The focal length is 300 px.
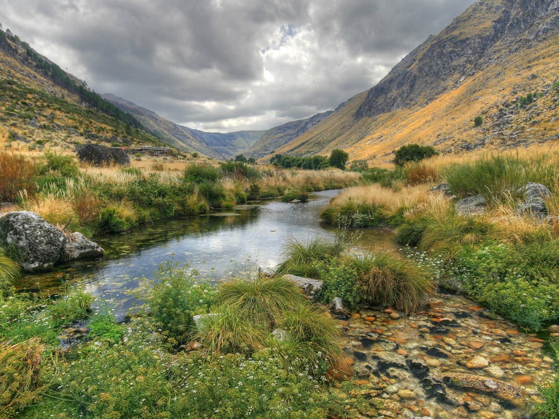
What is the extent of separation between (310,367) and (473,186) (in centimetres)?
942

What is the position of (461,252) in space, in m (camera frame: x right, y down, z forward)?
(3.60, 0.85, 5.89)

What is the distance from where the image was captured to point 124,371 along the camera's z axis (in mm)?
2413

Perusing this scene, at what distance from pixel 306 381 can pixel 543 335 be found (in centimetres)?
337

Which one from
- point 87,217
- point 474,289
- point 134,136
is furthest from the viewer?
point 134,136

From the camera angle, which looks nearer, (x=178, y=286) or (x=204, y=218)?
(x=178, y=286)

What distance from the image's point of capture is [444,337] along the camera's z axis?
3793 millimetres

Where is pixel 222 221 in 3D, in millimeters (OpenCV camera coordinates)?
(-2349, 520, 12344)

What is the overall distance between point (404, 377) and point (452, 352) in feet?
2.84

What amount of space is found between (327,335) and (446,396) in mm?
1213

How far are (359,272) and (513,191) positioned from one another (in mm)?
5952

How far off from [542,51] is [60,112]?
11355 centimetres

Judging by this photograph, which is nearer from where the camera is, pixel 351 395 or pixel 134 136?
pixel 351 395

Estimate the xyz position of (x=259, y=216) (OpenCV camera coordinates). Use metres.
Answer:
(-0.92, 0.33, 13.80)

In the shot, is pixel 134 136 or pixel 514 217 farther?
pixel 134 136

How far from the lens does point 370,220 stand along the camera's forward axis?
38.3 ft

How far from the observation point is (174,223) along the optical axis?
11939mm

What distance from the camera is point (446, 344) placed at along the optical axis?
364cm

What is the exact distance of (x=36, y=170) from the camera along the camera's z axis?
1141 cm

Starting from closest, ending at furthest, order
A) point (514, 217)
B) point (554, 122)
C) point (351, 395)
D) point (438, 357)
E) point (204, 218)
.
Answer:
point (351, 395) < point (438, 357) < point (514, 217) < point (204, 218) < point (554, 122)

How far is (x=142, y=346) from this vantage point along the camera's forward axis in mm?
2850

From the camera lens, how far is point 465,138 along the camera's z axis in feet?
208

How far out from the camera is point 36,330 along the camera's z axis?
329 cm
